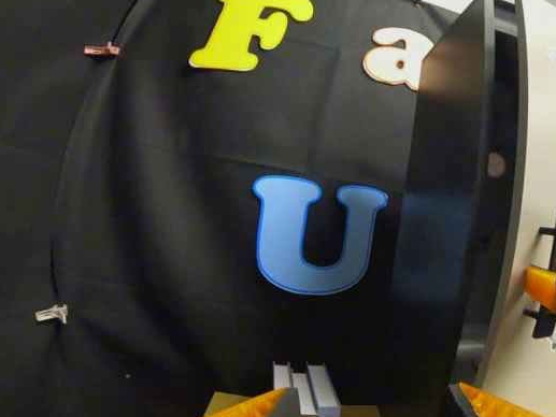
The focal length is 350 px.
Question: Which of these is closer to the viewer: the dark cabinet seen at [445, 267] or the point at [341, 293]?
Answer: dark cabinet seen at [445, 267]

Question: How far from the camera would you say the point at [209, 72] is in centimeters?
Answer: 80.3

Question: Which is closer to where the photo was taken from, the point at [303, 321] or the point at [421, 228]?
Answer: point at [421, 228]

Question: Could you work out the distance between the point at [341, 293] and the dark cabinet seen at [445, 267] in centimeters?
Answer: 43.2

